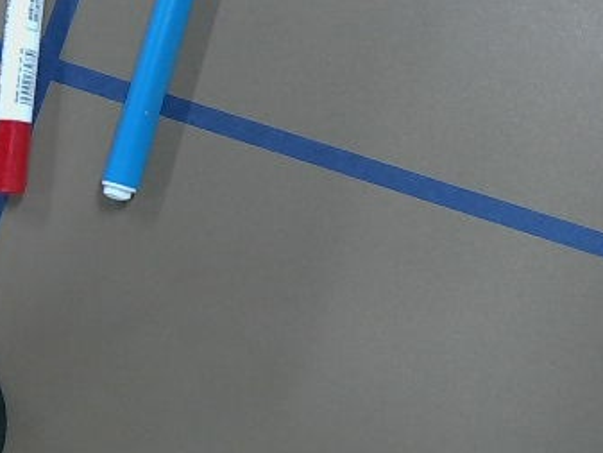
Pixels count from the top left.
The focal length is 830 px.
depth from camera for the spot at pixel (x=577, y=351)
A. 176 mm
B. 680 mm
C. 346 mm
C
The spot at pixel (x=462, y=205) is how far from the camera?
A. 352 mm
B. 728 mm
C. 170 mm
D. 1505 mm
A
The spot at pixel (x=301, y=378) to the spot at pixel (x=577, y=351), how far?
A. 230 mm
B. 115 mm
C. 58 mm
B
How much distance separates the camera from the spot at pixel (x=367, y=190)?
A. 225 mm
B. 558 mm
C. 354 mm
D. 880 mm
C
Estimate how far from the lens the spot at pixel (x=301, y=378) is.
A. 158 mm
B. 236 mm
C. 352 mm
C
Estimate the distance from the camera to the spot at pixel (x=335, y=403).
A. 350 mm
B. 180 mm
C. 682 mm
A
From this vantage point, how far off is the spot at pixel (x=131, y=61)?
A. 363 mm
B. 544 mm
A
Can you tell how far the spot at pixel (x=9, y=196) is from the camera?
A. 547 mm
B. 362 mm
B
